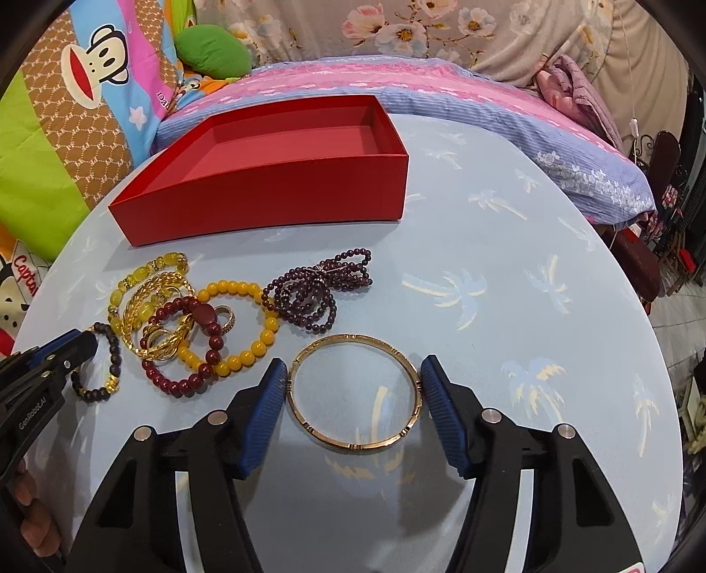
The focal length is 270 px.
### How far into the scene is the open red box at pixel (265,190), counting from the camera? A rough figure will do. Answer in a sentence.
The scene depth at the open red box at pixel (265,190) is 16 centimetres.

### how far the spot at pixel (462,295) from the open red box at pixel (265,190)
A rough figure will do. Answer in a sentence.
A string stretched from the spot at pixel (462,295) to the open red box at pixel (265,190) would measure 14 centimetres.

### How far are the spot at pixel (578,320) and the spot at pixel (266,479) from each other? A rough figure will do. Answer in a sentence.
As the crow flies, the spot at pixel (578,320) to the spot at pixel (266,479) is 20 centimetres.

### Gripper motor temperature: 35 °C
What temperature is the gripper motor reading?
35 °C

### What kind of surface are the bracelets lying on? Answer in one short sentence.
They are on a table with a pale blue surface patterned with palm trees.

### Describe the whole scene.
A gripper's jaws are on either side of a thin gold-coloured bangle on a pale blue table. A pile of beaded and gold-coloured bracelets lies nearby, with an open red box behind it. In the background are colourful fabrics, including a floral one and one with a cartoon monkey face.

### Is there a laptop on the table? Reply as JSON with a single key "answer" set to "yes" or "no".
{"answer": "no"}

